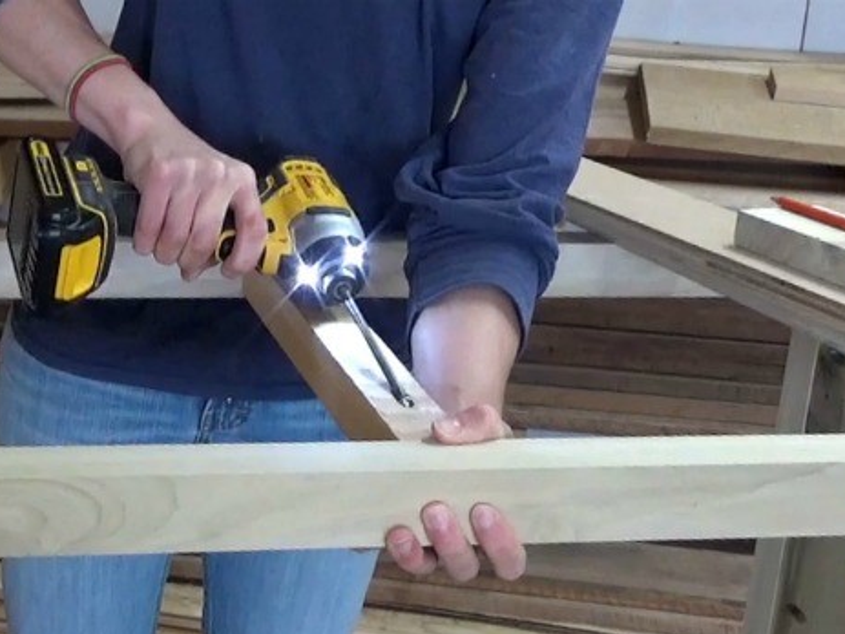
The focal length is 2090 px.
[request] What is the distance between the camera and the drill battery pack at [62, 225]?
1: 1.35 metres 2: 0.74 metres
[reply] 1
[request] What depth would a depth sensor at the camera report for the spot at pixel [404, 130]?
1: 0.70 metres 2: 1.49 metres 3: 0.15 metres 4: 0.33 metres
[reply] 2
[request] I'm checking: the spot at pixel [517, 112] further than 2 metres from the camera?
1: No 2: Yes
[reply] 1
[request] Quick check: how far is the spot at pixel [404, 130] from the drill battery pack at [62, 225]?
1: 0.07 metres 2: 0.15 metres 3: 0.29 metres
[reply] 3
